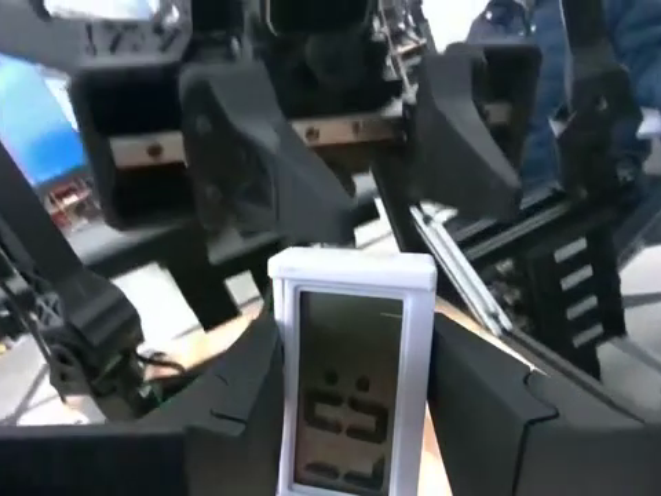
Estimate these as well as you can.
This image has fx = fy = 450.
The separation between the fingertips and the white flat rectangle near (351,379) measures 16 mm.
